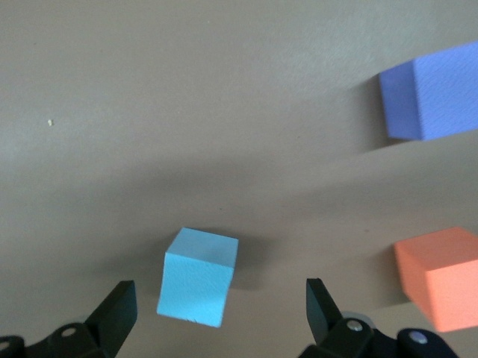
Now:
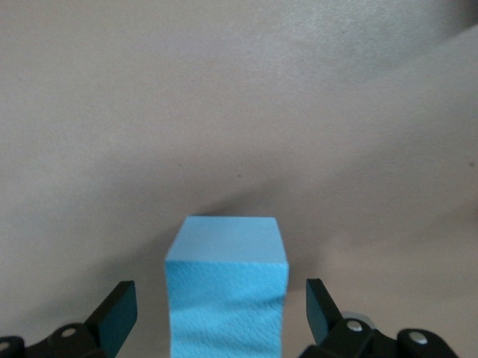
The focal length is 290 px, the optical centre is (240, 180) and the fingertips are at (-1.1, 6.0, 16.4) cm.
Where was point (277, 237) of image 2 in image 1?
[234, 251]
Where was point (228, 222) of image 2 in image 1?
[209, 236]
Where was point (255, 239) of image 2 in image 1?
[222, 251]
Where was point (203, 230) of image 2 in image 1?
[193, 239]
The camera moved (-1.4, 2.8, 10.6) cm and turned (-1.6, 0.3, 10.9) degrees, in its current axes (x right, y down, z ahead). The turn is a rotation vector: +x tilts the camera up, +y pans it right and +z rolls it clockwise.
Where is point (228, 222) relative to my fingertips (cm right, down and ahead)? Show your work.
Match in image 1: (209, 236)
Lens distortion: small, but the shift is too small to rely on once the turn is undone
Estimated depth ≈ 18.4 cm
Right of the camera = (x - centre x) · depth / focal length = (228 - 240) · 18.4 / 290 = -0.8 cm
Down from the camera = (y - centre y) · depth / focal length = (222 - 180) · 18.4 / 290 = 2.7 cm
Offset = (right, down, depth) - fingertips = (-0.8, 2.7, 18.4) - (-1.1, 6.0, 16.4) = (0.3, -3.3, 2.0) cm
Between the fingers? no
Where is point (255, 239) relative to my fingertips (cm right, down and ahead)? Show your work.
Match in image 1: (222, 251)
Lens distortion: small
Without the rotation = (222, 251) rotated by (1.6, -0.3, -10.9) degrees = (234, 245)
Disparity in x = 234 - 255 = -21 px
Pixels from centre = 234 - 240 = -6 px
Depth = (focal length · move right - pixels from centre · move ahead) / disparity = (290 · (-1.4) - (-6) · 10.6) / (-21) = (-406 - (-63.6)) / (-21) = -342.4 / (-21) = 16.3 cm
Right of the camera = (x - centre x) · depth / focal length = (255 - 240) · 16.3 / 290 = 0.8 cm
Down from the camera = (y - centre y) · depth / focal length = (239 - 180) · 16.3 / 290 = 3.3 cm
Offset = (right, down, depth) - fingertips = (0.8, 3.3, 16.3) - (-1.1, 6.0, 16.4) = (1.9, -2.7, -0.1) cm
Between the fingers? no
